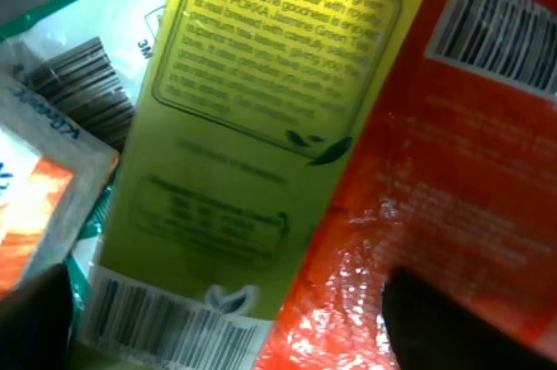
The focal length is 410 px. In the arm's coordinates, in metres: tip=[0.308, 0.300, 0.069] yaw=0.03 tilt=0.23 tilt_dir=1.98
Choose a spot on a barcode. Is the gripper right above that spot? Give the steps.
Barcode: pixel (499, 38)
Spot straight below the gripper: (221, 288)
Gap right in the image ≈ 0.058 m
Gap up in the image ≈ 0.056 m
Image right, in the arm's axes = (cos(yaw), sin(yaw)) = (cos(0.03), sin(0.03)) = (1.000, 0.030)
Image up, in the arm's axes = (-sin(yaw), cos(yaw)) = (-0.030, 1.000)
Move = gap right × image right + gap up × image up = 0.058 × (1.000, 0.030) + 0.056 × (-0.030, 1.000) = (0.056, 0.058) m
Goal = tip + move = (0.308, 0.300) + (0.056, 0.058) = (0.364, 0.358) m
Distance to move = √(0.056² + 0.058²) = 0.081 m
Lined up (within 0.02 m)? 0.081 ≥ 0.02, so no
